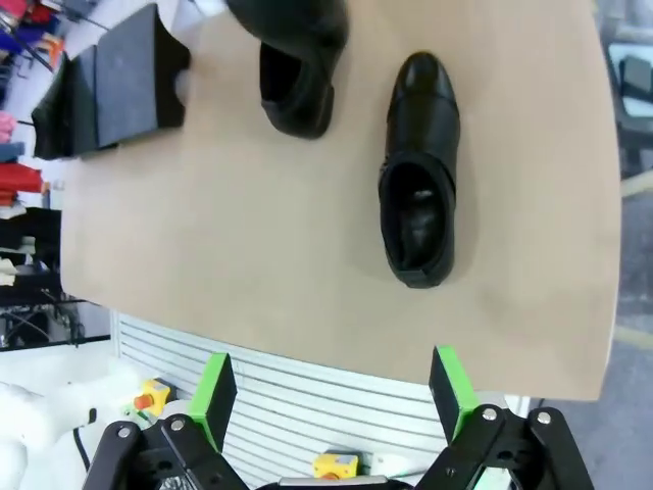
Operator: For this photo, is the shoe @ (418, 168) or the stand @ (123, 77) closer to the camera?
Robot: the shoe
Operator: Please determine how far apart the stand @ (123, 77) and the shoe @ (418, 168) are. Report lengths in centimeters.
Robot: 58.5 cm
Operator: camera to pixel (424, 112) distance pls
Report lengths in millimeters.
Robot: 361 mm
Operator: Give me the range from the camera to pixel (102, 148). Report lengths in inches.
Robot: 26.2 in
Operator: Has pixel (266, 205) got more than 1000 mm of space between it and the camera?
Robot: nope
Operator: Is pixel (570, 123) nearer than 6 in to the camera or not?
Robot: nope
